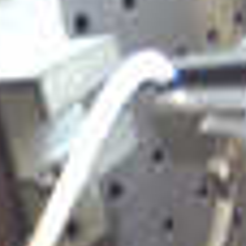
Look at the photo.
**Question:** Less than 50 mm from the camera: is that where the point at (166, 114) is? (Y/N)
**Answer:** N.

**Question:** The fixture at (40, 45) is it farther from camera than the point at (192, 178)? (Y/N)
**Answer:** N.

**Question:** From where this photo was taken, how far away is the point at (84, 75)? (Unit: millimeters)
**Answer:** 123

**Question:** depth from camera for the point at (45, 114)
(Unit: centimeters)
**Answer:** 11.5

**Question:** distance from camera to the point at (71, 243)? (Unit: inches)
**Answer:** 6.0

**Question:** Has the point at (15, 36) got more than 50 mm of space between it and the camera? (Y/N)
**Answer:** Y.

